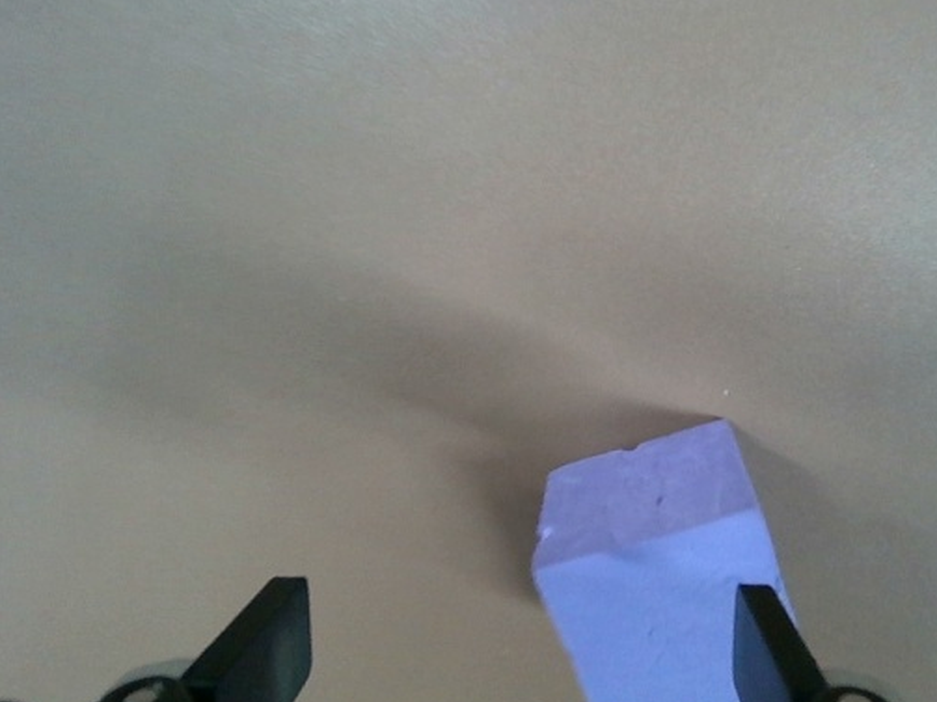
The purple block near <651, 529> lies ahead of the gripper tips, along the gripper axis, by nineteen millimetres.
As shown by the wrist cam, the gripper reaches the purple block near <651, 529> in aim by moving up.
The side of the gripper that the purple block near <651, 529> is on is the right.
